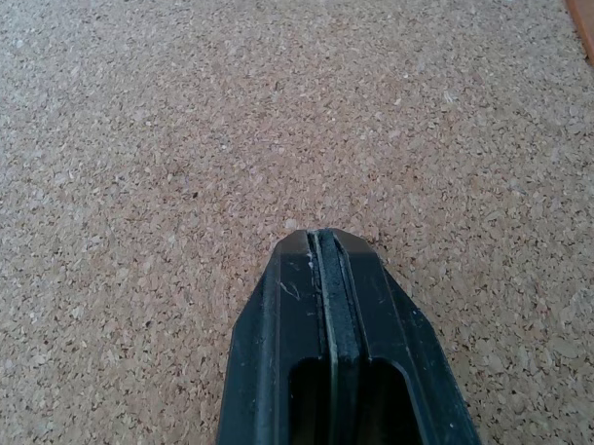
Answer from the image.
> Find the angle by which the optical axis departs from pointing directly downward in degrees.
26
